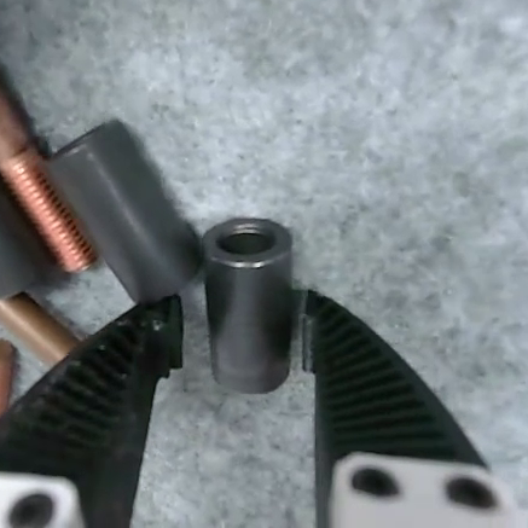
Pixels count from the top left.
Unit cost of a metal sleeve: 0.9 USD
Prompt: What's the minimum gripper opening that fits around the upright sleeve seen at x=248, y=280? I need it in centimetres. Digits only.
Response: 2.0

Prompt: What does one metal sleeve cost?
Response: One metal sleeve costs 0.9 USD.

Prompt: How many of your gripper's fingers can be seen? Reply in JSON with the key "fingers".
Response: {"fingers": 2}

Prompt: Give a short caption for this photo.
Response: Gripper around a dark metal sleeve

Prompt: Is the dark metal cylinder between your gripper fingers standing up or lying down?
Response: Standing upright

